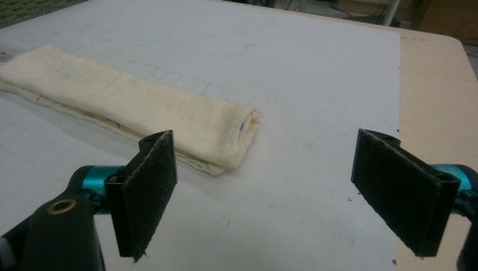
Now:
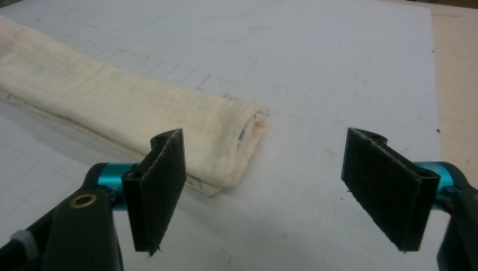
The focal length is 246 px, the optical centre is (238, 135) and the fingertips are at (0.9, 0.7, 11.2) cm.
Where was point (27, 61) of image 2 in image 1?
[55, 70]
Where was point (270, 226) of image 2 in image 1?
[261, 198]
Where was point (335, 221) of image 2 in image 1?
[312, 196]
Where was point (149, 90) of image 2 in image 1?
[162, 94]
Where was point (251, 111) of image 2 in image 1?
[249, 109]
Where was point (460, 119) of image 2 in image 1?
[417, 123]
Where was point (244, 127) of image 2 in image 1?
[243, 121]
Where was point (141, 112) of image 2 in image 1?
[157, 111]
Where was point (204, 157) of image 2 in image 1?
[212, 146]
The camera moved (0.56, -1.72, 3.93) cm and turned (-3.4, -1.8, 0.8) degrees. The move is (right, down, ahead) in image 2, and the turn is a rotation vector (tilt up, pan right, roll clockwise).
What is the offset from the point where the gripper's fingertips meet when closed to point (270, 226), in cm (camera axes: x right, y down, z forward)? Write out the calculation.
In image 1: (261, 198)
Lens distortion: small
Without the rotation = (261, 198) rotated by (3.4, 1.8, -0.8) degrees = (269, 182)
Parallax in y = 182 - 226 = -44 px
Pixels from centre = 182 - 135 = 47 px
Depth = (focal length × move down - pixels from centre × move ahead) / parallax = (246 × (-1.72) - 47 × 3.93) / (-44) = (-423.12 - 184.71) / (-44) = -607.83 / (-44) = 13.8 cm
Right of the camera = (x - centre x) × depth / focal length = (270 - 238) × 13.8 / 246 = 1.8 cm
Down from the camera = (y - centre y) × depth / focal length = (226 - 135) × 13.8 / 246 = 5.1 cm
Offset = (right, down, depth) - fingertips = (1.8, 5.1, 13.8) - (0.9, 0.7, 11.2) = (0.9, 4.4, 2.6) cm
Would closing now pinch that exact spot? no
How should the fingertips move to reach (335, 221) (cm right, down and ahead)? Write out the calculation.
In image 1: (312, 196)
Lens distortion: small
Without the rotation = (312, 196) rotated by (3.4, 1.8, -0.8) degrees = (320, 180)
Parallax in y = 180 - 221 = -41 px
Pixels from centre = 180 - 135 = 45 px
Depth = (focal length × move down - pixels from centre × move ahead) / parallax = (246 × (-1.72) - 45 × 3.93) / (-41) = (-423.12 - 176.85) / (-41) = -599.97 / (-41) = 14.6 cm
Right of the camera = (x - centre x) × depth / focal length = (335 - 238) × 14.6 / 246 = 5.8 cm
Down from the camera = (y - centre y) × depth / focal length = (221 - 135) × 14.6 / 246 = 5.1 cm
Offset = (right, down, depth) - fingertips = (5.8, 5.1, 14.6) - (0.9, 0.7, 11.2) = (4.9, 4.4, 3.4) cm
Would closing now pinch that exact spot? no
